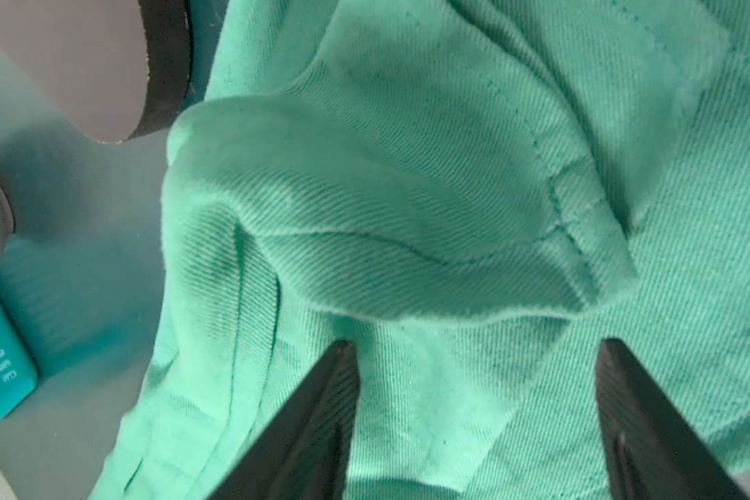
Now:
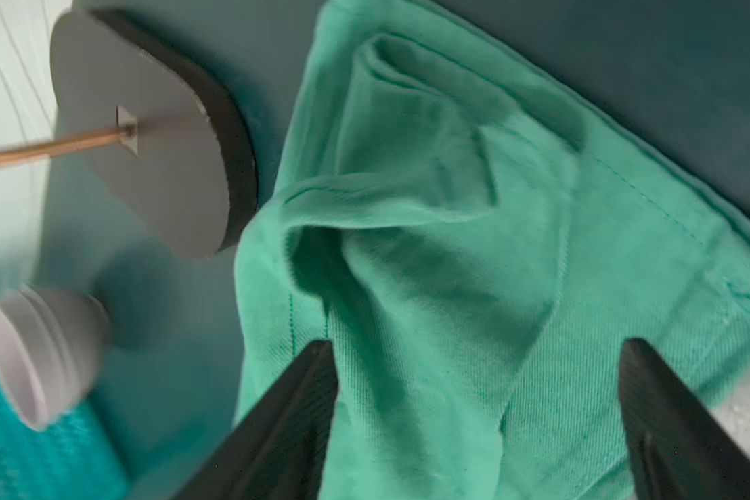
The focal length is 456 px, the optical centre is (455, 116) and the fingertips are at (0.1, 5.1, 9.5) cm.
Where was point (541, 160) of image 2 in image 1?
[636, 44]
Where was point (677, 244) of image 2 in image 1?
out of view
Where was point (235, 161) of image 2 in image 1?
[158, 14]
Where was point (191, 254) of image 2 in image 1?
[103, 135]
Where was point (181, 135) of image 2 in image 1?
out of view
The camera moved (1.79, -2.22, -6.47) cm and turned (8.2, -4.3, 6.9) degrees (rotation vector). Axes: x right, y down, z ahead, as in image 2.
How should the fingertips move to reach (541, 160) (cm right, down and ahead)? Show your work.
Same point in image 1: (636, 44)
Lens distortion: small
With the camera's turn undone = (636, 44) rotated by (-8.2, 4.3, -6.9) degrees = (667, 85)
Parallax in x = 667 - 541 = 126 px
Pixels from centre = 667 - 455 = 212 px
Depth = (focal length * move right - pixels from centre * move ahead) / parallax = (456 * 1.79 - 212 * (-6.47)) / 126 = (816.24 - (-1371.64)) / 126 = 2187.88 / 126 = 17.4 cm
Right of the camera = (x - centre x) * depth / focal length = (541 - 455) * 17.4 / 456 = 3.3 cm
Down from the camera = (y - centre y) * depth / focal length = (160 - 116) * 17.4 / 456 = 1.7 cm
From the fingertips = (right, down, depth) - fingertips = (3.3, 1.7, 17.4) - (0.1, 5.1, 9.5) = (3.2, -3.4, 7.9) cm
Would the fingertips close on that exact spot? no
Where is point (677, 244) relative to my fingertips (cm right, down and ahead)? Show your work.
Same point in image 1: out of view, so can't triangulate
Depth ≈ 15.7 cm
Right of the camera ≈ 7.7 cm
Down from the camera ≈ 4.1 cm
From the fingertips = (right, down, depth) - fingertips = (7.7, 4.1, 15.7) - (0.1, 5.1, 9.5) = (7.6, -1.0, 6.2) cm
Would the fingertips close on that exact spot? no
